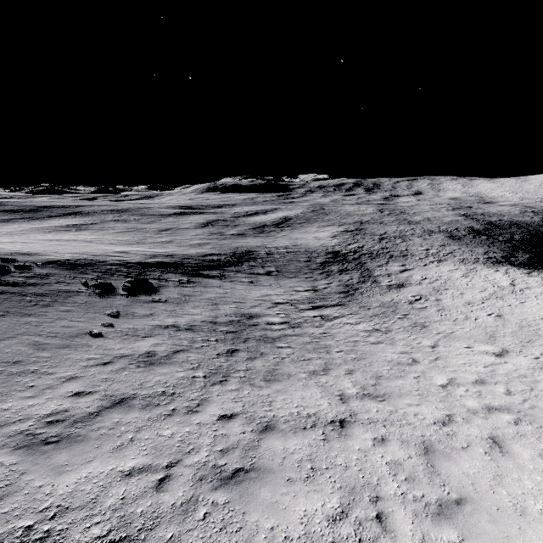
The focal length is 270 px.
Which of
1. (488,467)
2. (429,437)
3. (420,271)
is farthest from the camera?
(420,271)

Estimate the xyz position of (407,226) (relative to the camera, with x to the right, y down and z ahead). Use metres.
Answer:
(29.31, -9.77, 58.44)

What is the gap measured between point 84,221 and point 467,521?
8126cm

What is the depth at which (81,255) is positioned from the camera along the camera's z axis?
2614 centimetres

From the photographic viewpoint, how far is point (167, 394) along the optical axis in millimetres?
8195

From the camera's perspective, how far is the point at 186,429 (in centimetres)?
676

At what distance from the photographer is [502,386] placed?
34.7 feet

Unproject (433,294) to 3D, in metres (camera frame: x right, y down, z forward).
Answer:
(14.99, 2.15, 25.05)

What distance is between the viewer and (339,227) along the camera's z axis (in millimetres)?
61156

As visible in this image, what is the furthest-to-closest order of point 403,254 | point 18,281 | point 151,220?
point 151,220, point 403,254, point 18,281

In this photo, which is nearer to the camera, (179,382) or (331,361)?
(179,382)

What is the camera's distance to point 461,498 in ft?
18.2

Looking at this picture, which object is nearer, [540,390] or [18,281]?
[540,390]

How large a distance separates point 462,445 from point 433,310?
16200mm

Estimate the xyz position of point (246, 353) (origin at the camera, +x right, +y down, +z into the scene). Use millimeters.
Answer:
(-1122, 3671, 12172)

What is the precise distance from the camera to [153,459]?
573cm

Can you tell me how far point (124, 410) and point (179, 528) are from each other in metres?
3.73

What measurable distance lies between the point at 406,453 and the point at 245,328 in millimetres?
10159

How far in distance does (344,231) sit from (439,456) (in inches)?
2128

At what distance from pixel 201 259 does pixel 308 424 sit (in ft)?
91.7

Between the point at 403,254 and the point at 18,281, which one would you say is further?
the point at 403,254

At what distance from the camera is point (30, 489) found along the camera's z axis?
475 centimetres

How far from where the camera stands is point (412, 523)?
16.3ft
